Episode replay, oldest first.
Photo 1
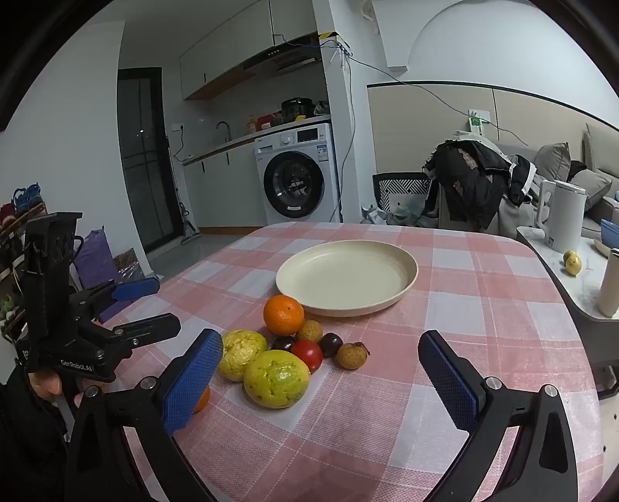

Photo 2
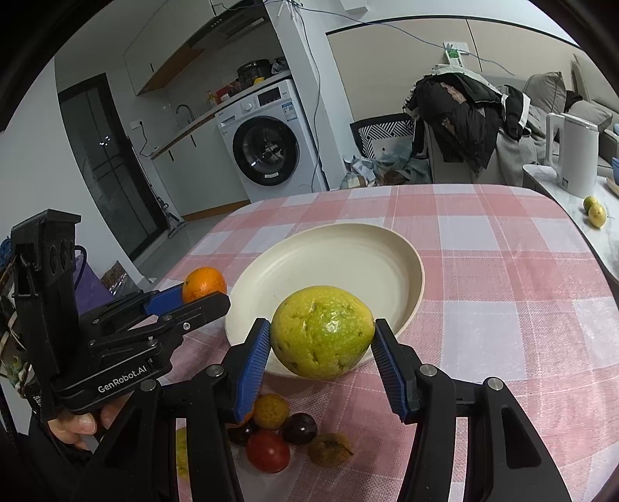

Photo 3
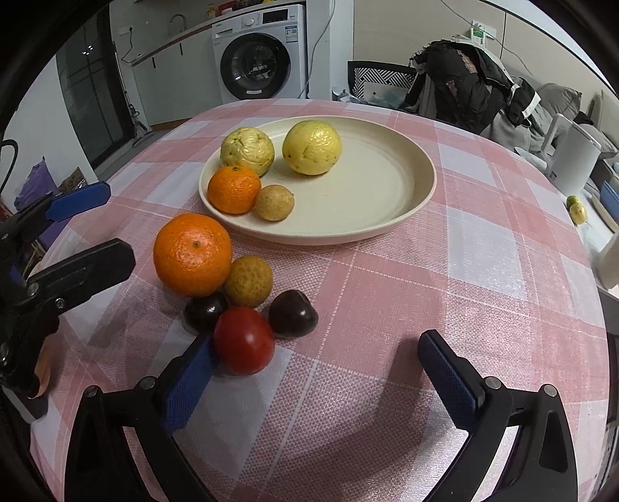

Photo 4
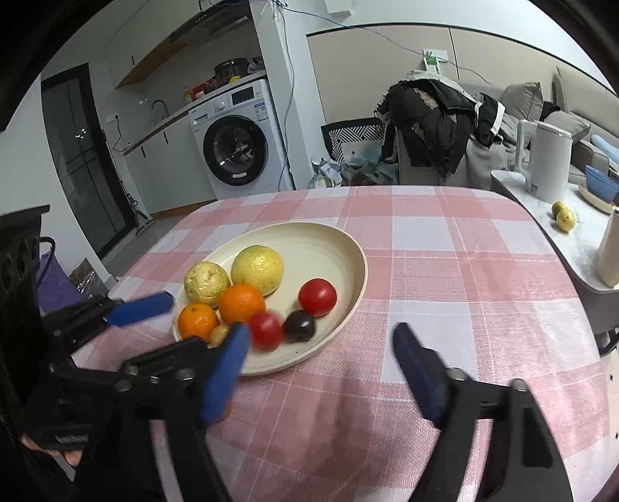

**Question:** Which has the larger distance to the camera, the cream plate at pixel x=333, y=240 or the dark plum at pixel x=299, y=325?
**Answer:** cream plate

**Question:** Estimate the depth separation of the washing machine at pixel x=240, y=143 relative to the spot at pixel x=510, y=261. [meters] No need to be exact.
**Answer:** 1.2

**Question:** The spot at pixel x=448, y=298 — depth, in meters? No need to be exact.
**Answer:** 0.2

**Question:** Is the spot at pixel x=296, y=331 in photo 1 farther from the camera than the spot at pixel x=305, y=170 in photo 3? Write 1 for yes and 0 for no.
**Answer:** 1

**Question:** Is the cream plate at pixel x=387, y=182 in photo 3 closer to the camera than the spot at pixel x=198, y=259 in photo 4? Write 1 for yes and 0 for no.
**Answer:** 1

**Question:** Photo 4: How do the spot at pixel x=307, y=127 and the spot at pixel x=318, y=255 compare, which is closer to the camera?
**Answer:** spot at pixel x=318, y=255

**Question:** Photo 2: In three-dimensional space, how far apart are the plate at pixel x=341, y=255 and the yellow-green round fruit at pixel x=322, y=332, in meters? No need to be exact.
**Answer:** 0.2

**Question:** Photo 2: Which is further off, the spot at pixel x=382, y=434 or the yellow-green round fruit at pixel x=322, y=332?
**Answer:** spot at pixel x=382, y=434

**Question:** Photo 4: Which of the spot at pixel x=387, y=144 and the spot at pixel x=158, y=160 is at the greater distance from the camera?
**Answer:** spot at pixel x=158, y=160

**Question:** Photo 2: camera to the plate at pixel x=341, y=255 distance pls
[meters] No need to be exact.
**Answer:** 0.3

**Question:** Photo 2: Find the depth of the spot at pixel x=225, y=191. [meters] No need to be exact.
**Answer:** 1.9

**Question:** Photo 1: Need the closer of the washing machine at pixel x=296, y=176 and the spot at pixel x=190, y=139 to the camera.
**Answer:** washing machine at pixel x=296, y=176

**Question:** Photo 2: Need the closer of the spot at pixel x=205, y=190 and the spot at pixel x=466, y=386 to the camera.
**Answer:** spot at pixel x=466, y=386

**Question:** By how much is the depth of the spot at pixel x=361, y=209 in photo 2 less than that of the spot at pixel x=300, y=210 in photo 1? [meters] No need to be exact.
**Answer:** 1.4

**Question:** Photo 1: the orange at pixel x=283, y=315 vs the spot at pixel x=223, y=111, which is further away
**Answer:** spot at pixel x=223, y=111

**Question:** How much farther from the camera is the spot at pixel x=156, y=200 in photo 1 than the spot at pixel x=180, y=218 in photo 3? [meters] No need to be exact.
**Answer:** 2.0

